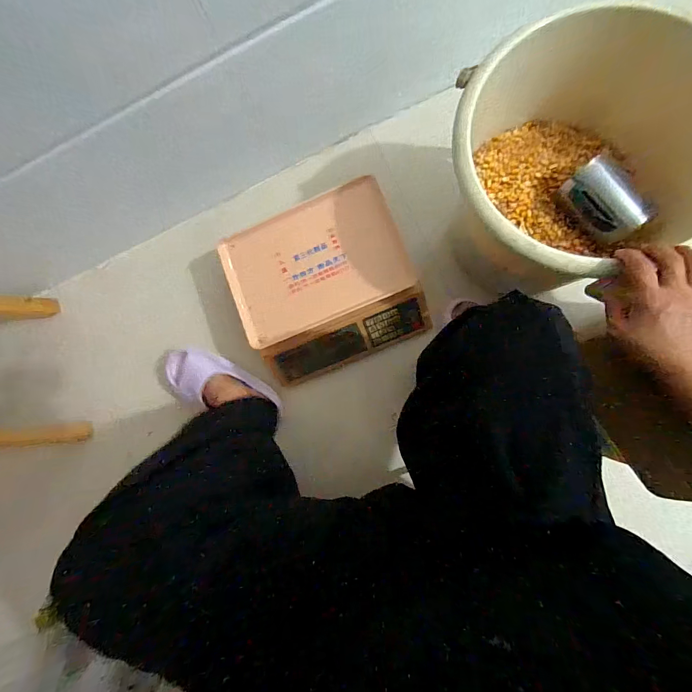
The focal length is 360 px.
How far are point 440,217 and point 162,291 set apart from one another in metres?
0.69

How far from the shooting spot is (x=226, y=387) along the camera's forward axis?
674 mm

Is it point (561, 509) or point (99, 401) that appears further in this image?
point (99, 401)

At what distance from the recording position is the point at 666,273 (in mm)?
368

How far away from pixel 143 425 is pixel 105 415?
90mm

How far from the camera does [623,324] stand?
1.254 ft

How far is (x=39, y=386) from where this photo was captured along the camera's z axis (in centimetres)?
84.7

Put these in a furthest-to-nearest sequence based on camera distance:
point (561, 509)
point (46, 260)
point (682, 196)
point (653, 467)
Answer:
point (46, 260) → point (682, 196) → point (653, 467) → point (561, 509)

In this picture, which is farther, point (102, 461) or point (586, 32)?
point (102, 461)

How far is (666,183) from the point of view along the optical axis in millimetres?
530

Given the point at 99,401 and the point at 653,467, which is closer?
the point at 653,467

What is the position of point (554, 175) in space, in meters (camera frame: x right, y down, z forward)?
(0.326, -0.267, 0.560)

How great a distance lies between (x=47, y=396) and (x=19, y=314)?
0.20 m

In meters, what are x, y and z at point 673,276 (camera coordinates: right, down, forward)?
(0.333, -0.071, 0.364)

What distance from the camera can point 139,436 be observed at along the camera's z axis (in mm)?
866

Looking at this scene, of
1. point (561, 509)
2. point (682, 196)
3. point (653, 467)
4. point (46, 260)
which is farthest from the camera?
point (46, 260)

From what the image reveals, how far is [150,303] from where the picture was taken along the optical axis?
901 millimetres

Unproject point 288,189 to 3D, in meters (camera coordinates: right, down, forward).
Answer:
(-0.131, -0.356, 0.812)

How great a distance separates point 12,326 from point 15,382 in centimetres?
13.8

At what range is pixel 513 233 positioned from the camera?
0.43m

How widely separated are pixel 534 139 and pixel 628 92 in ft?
0.42

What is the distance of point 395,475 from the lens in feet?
2.41

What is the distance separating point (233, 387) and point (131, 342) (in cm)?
40.1
